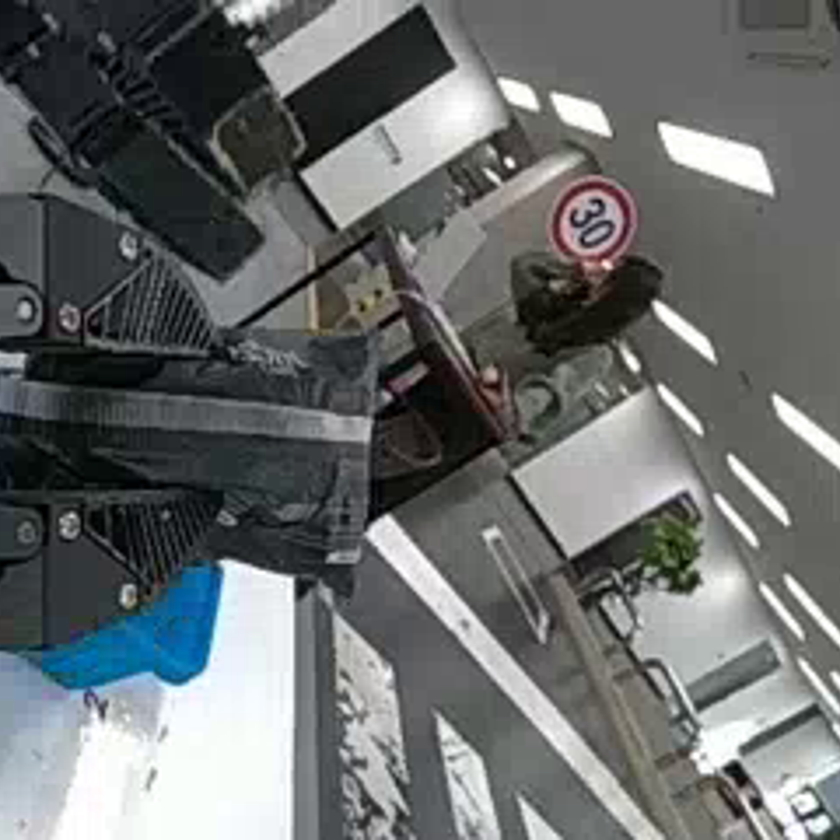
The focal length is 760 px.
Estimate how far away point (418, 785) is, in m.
2.52
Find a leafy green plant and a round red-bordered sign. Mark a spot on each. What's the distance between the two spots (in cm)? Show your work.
Leafy green plant: pixel (673, 533), depth ≈ 748.8 cm
Round red-bordered sign: pixel (593, 218), depth ≈ 364.9 cm
Difference in the image plane ≈ 257.1 cm
Depth difference = 748.8 - 364.9 = 383.9 cm
Total distance = √(difference in the image plane² + depth difference²) = √(257.1² + 383.9²) = 462.0 cm
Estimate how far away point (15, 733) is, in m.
0.39
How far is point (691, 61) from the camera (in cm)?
381.4
